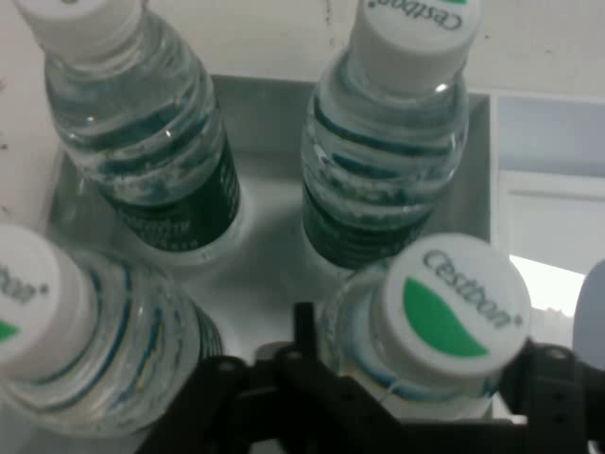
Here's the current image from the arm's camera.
[request] How far away does pixel (18,157) sit from the point where this was shot?
1) 16.8 centimeters
2) 34.6 centimeters
[reply] 2) 34.6 centimeters
[request] Pixel (432,188) closer than pixel (246,65)?
1) No
2) Yes
[reply] 2) Yes
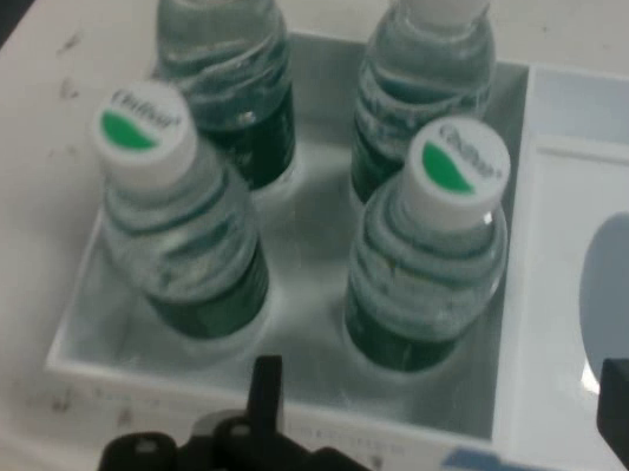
[request] How far away does pixel (336,30) sit from the point where this was shot?
1) 22.0 centimeters
2) 48.0 centimeters
[reply] 2) 48.0 centimeters
[request] Pixel (78,92) closer than pixel (463,449)?
1) No
2) Yes
[reply] 1) No
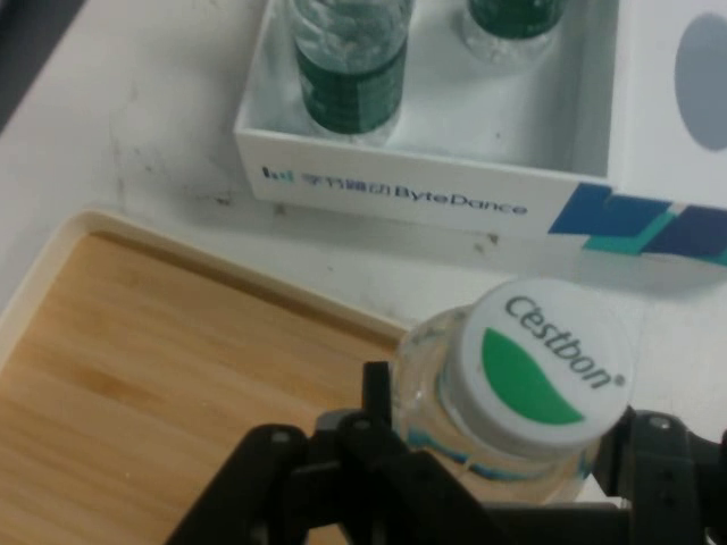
[request] How far away does pixel (617,307) sit from the point where this was shot?
1) 19.9 centimeters
2) 40.3 centimeters
[reply] 2) 40.3 centimeters
[request] Pixel (91,244) closer than pixel (543,444)?
1) No
2) Yes
[reply] 1) No
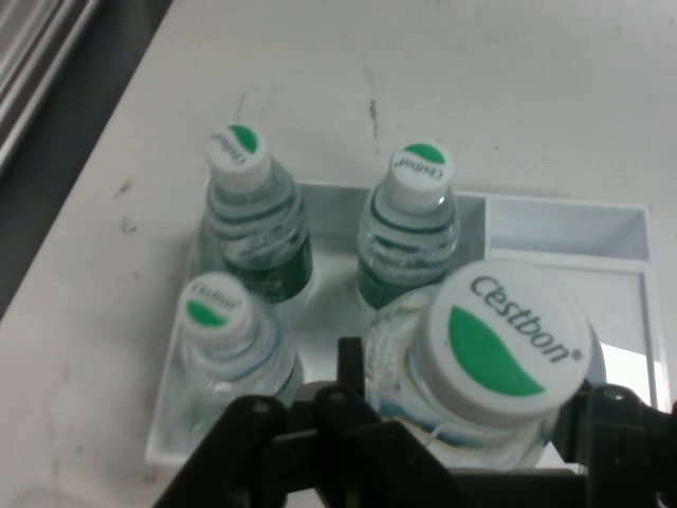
[request] How far away does pixel (417,126) sit from the point where this was shot?
1) 116.3 centimeters
2) 12.6 centimeters
3) 26.4 centimeters
4) 55.5 centimeters
[reply] 4) 55.5 centimeters
[request] Pixel (70,67) closer than pixel (371,238)?
1) Yes
2) No
[reply] 2) No
